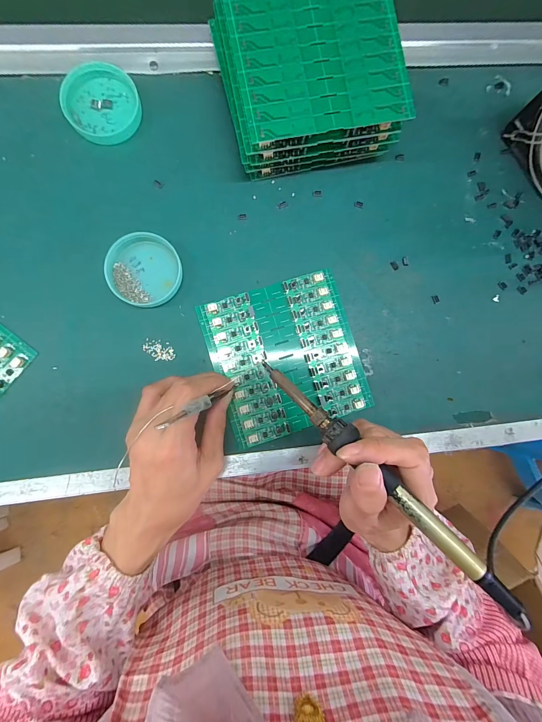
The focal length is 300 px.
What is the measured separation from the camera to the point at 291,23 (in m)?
0.241

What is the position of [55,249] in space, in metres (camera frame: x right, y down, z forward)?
(-0.193, -0.100, 0.272)

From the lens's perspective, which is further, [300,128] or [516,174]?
[516,174]

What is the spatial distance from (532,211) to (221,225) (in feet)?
1.027

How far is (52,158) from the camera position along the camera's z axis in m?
0.280

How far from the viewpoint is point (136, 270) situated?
28.0 centimetres

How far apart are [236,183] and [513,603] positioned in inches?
14.64

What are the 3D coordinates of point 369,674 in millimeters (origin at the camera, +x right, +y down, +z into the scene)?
(66, 210, 203)

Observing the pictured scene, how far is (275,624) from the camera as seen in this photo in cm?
22.8

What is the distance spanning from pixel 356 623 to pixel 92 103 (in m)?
0.497

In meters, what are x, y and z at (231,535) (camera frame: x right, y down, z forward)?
(-0.047, 0.210, 0.364)

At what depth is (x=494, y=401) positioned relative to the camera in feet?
0.995

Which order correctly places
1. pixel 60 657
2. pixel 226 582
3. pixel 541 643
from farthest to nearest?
pixel 541 643, pixel 226 582, pixel 60 657

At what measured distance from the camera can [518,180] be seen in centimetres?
30.9

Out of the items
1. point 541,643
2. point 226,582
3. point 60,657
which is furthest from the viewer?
point 541,643

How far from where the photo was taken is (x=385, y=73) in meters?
0.245

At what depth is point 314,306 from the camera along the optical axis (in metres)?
0.293

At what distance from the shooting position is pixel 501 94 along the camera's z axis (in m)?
0.314

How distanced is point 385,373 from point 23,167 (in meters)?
0.387

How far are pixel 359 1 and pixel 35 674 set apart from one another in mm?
560

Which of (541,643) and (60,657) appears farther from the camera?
(541,643)

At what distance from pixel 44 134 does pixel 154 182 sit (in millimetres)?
106

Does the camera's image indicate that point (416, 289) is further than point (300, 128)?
Yes
